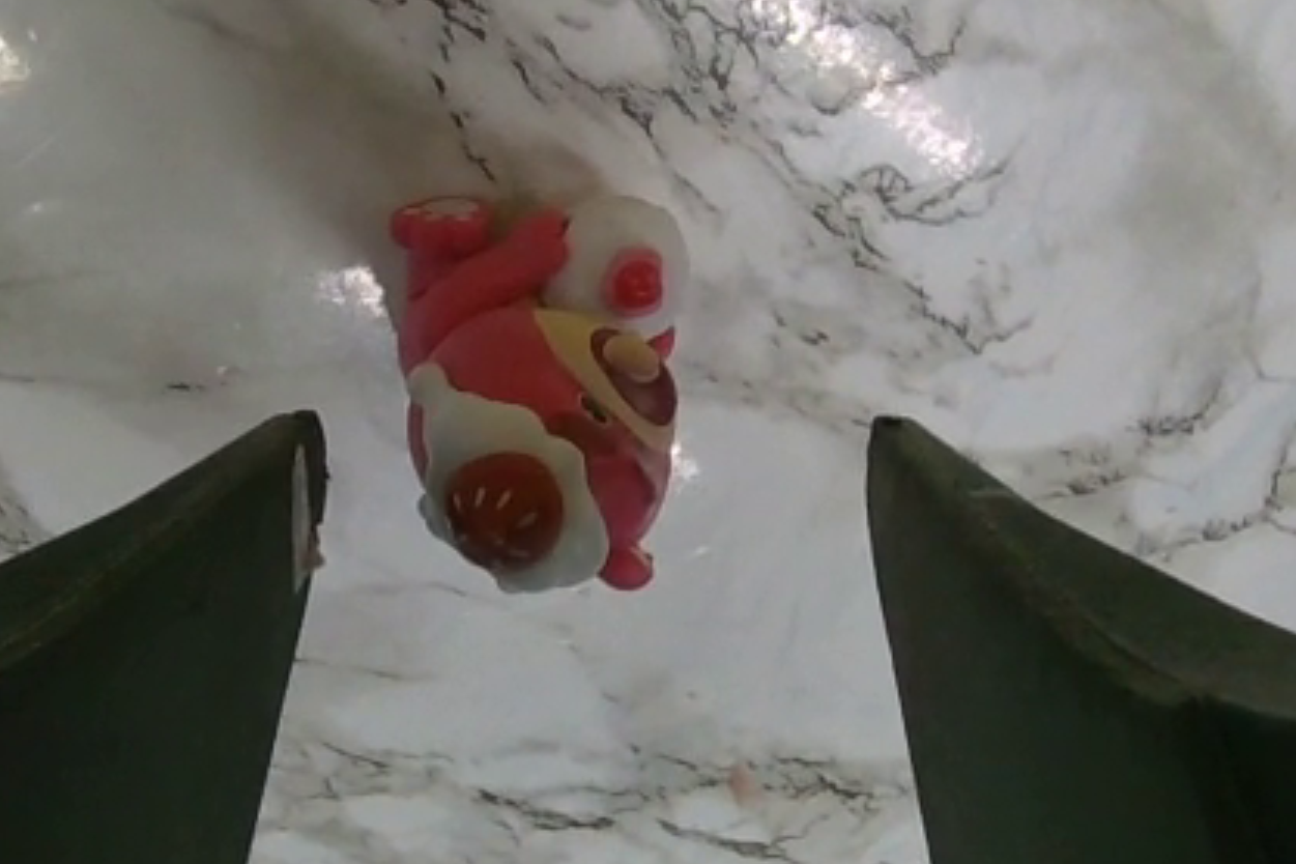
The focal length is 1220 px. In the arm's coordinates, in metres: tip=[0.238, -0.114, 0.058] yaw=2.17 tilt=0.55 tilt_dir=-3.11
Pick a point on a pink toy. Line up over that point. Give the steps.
Pink toy: at (539, 327)
Spot straight below the gripper: (587, 435)
Offset right in the picture ≈ -0.004 m
Offset up in the picture ≈ 0.010 m
Picture right, in the arm's axes = (cos(yaw), sin(yaw)) = (cos(2.17), sin(2.17)) = (-0.564, 0.826)
Picture up, in the arm's axes = (-sin(yaw), cos(yaw)) = (-0.826, -0.564)
Move = offset right · picture right + offset up · picture up = -0.004 · (-0.564, 0.826) + 0.010 · (-0.826, -0.564) = (-0.006, -0.009) m
Goal = tip + move = (0.238, -0.114) + (-0.006, -0.009) = (0.232, -0.123) m
Distance to move = √((-0.006)² + (-0.009)²) = 0.011 m
Lined up before the move (within 0.02 m)? 0.011 < 0.02, so yes
